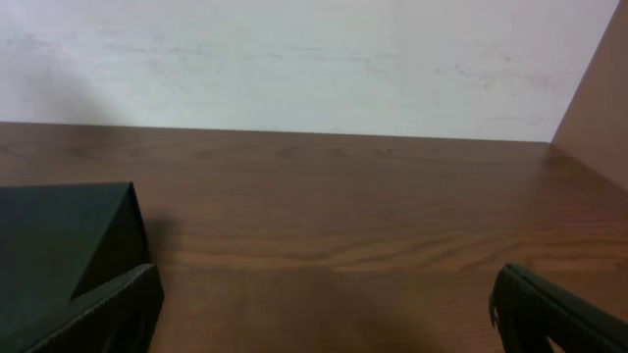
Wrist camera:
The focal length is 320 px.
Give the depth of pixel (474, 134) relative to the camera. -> around 647 mm
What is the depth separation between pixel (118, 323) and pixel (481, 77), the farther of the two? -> around 514 mm
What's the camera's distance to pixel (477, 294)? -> around 311 mm
